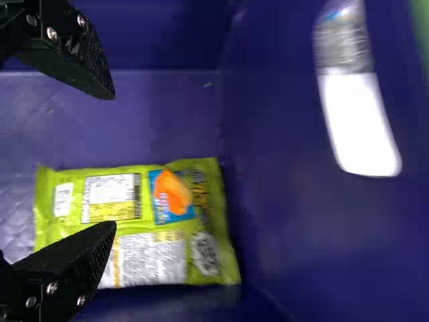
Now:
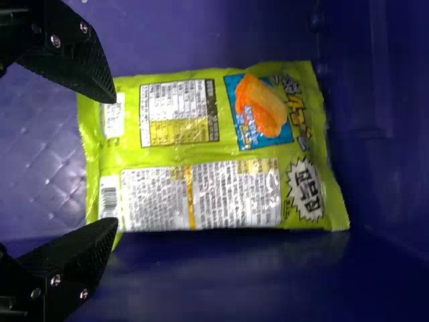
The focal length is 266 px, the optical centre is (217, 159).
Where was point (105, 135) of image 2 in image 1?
[54, 214]
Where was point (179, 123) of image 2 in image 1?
[112, 205]
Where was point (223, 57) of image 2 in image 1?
[152, 153]
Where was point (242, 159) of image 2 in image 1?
[157, 231]
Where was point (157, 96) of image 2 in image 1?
[97, 185]
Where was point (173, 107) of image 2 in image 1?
[109, 194]
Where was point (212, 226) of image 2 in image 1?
[132, 284]
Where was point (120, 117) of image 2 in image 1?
[67, 200]
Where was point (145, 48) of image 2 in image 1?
[94, 146]
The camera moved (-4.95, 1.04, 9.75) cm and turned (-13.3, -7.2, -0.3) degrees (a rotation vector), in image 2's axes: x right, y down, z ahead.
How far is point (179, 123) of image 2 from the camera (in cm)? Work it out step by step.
Match in image 1: (112, 205)
Lens distortion: small
With the camera's turn undone = (112, 205) rotated by (13.3, 7.2, 0.3) degrees = (150, 142)
Disparity in x = 150 - 179 = -29 px
Pixels from centre = 150 - 217 = -67 px
Depth = (focal length * move right - pixels from centre * move ahead) / disparity = (266 * (-4.95) - (-67) * 9.75) / (-29) = (-1316.7 - (-653.25)) / (-29) = -663.45 / (-29) = 22.9 cm
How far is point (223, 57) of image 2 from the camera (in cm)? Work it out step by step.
Match in image 1: (152, 153)
Lens distortion: small
With the camera's turn undone = (152, 153) rotated by (13.3, 7.2, 0.3) degrees = (185, 90)
Disparity in x = 185 - 223 = -38 px
Pixels from centre = 185 - 217 = -32 px
Depth = (focal length * move right - pixels from centre * move ahead) / disparity = (266 * (-4.95) - (-32) * 9.75) / (-38) = (-1316.7 - (-312)) / (-38) = -1004.7 / (-38) = 26.4 cm
